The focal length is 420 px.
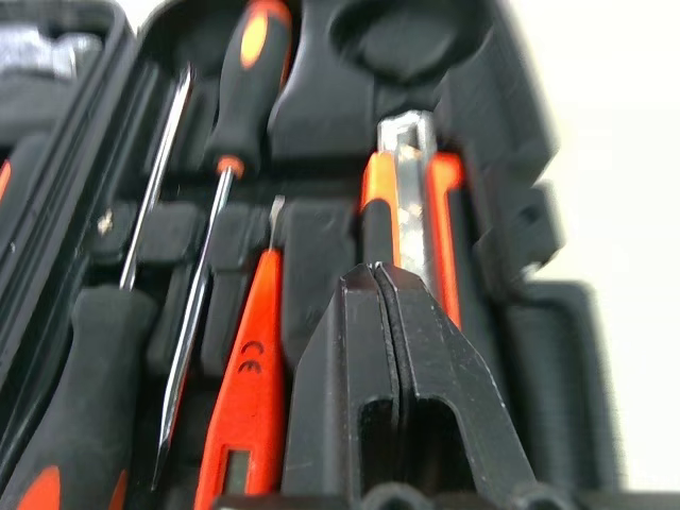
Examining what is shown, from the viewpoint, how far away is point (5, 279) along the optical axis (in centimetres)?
11.0

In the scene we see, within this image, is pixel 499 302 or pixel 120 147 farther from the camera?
pixel 120 147

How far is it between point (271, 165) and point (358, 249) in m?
0.046

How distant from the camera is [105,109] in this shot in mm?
137

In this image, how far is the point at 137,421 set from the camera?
0.335 ft

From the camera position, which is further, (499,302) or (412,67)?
(412,67)

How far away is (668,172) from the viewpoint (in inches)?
5.15

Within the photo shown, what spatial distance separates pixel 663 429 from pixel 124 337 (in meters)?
0.134

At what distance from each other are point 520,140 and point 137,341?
4.49 inches

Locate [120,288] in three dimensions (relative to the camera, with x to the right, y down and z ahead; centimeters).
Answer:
(-5.6, 0.8, 10.7)

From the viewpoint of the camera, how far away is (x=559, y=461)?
8.1cm

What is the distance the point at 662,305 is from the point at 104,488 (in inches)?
5.77

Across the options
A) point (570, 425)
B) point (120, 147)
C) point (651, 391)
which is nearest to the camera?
point (570, 425)

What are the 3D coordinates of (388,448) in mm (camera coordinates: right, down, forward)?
(7, 28, 60)

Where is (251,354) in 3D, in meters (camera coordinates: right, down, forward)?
(-0.021, 0.023, 0.099)

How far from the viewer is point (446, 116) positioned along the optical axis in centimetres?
12.6

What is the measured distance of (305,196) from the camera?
132mm

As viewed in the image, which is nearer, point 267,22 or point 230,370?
point 230,370

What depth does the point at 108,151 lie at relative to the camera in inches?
5.24

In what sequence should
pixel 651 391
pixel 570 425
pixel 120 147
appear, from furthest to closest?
pixel 120 147, pixel 651 391, pixel 570 425

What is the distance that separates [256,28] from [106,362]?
5.03 inches

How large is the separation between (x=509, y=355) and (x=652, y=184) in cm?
8.4

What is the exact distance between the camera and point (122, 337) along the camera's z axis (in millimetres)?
101
